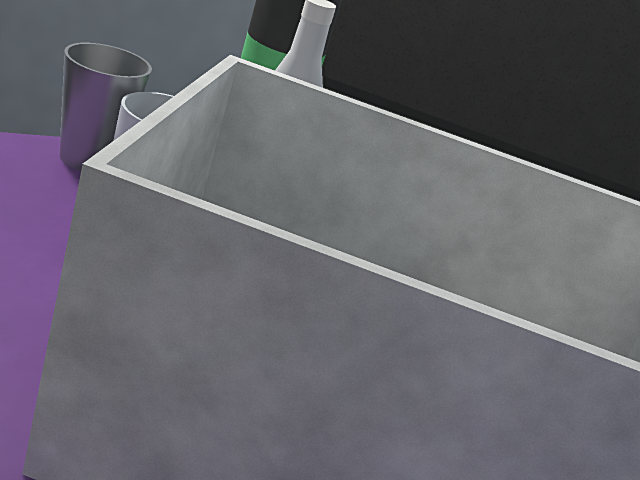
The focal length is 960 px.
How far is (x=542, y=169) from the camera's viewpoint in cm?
71.5

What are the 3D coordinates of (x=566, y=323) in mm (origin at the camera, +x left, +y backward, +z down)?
(-194, -757, 66)

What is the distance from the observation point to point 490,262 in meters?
0.750

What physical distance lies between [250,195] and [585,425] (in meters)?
0.358

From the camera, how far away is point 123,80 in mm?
935

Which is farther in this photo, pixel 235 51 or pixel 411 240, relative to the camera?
pixel 235 51

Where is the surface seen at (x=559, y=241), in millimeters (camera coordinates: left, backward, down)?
(-182, -731, 1)

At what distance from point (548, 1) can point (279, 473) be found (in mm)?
3580

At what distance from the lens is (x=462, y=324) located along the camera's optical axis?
496mm

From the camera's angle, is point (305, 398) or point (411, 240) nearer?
point (305, 398)

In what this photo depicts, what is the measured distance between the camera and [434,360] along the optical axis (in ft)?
1.665

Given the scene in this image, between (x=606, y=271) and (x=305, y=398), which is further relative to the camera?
(x=606, y=271)

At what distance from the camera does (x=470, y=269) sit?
75.6 centimetres

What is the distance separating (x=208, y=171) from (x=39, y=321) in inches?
6.93

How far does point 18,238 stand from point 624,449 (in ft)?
1.812

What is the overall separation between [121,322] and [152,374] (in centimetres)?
3.6

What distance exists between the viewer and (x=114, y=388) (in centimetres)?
56.1

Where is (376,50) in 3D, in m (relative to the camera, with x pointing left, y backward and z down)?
(-0.240, -4.080, -0.804)

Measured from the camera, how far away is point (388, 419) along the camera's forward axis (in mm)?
528

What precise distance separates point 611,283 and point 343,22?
3467mm

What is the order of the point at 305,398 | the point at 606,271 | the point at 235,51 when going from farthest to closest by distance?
the point at 235,51 > the point at 606,271 > the point at 305,398

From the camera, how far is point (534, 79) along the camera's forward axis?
3.972 m

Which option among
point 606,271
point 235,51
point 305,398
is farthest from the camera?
point 235,51
